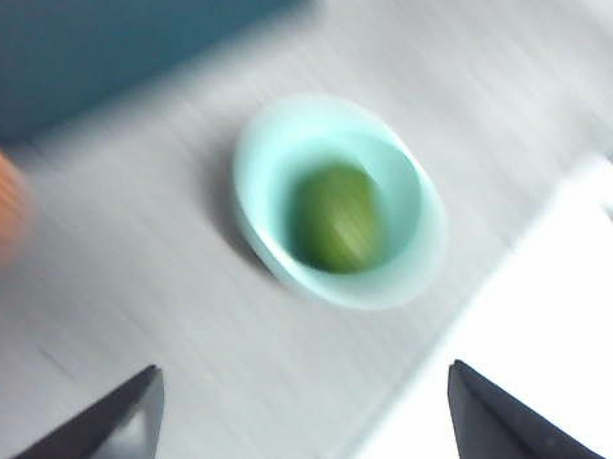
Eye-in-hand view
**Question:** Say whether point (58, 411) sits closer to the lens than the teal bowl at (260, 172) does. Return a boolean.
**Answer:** true

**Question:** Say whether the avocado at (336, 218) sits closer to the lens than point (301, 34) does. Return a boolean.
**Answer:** true

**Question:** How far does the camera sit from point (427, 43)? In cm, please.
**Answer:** It's roughly 49.7 cm from the lens.

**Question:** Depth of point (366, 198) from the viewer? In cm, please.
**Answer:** I'd say 35.2 cm.

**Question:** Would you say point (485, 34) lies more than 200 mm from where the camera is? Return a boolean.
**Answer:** true

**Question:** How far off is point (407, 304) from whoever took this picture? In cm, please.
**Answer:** That's 39.5 cm.

